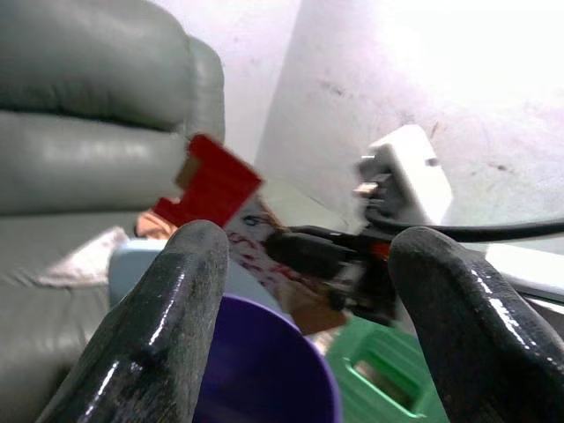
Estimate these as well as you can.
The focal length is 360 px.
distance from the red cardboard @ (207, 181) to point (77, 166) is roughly 78.4 cm
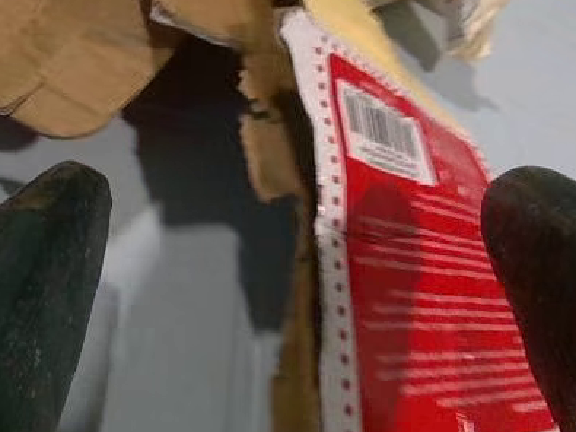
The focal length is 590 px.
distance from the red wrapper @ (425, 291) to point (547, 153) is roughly 14.9 cm
